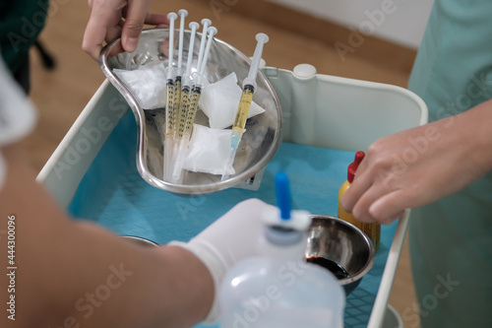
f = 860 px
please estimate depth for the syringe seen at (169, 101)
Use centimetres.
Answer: Estimated at 90.5 centimetres.
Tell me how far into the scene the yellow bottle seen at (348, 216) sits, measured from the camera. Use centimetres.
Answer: Its depth is about 86.2 centimetres.
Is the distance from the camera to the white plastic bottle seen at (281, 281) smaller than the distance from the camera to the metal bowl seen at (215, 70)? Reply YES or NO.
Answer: YES
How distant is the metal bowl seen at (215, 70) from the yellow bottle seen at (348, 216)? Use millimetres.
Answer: 224 millimetres
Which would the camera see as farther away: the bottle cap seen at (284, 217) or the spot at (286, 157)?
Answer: The spot at (286, 157) sits farther back.
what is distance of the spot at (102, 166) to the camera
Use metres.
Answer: It's about 0.928 metres away.
